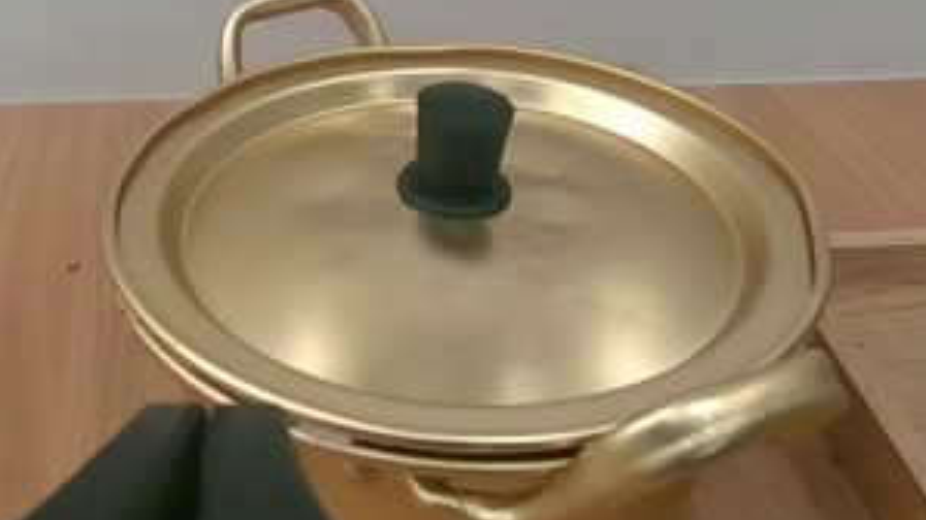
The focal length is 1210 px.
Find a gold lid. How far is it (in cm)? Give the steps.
Location: (651, 261)
Edge pixels: (142, 154), (799, 344)
Span in pixels = √((799 - 142)² + (344 - 154)²) = 684 px
Real span ≈ 16.5 cm
Distance from the camera = focal length · real span / span in pixels = 1210 · 16.5 / 684 = 29.2 cm
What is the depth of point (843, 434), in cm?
31.7
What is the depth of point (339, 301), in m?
0.264
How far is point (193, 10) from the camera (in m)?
0.483
